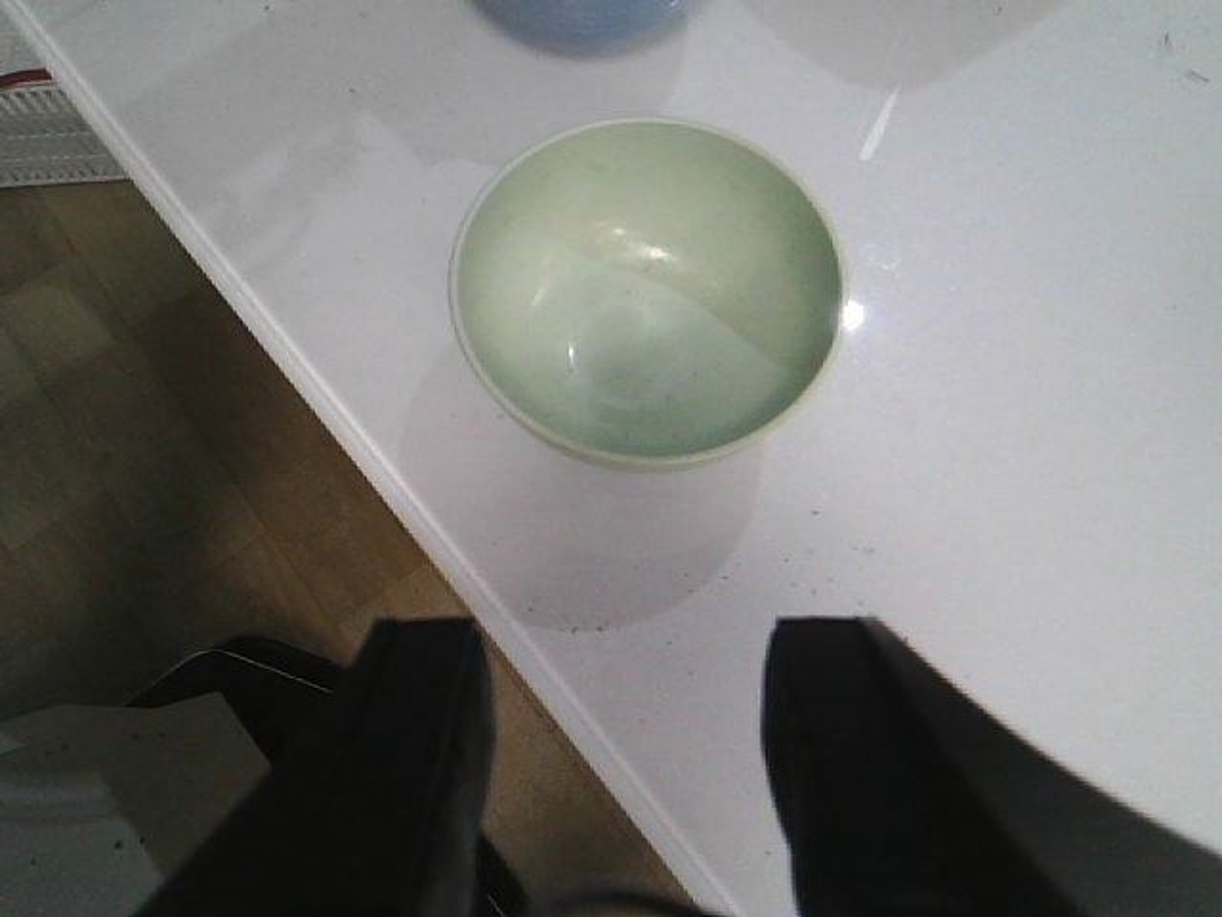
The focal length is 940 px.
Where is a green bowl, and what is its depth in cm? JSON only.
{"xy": [646, 285], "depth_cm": 37.3}
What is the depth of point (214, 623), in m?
1.21
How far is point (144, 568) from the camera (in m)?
1.23
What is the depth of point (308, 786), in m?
0.08
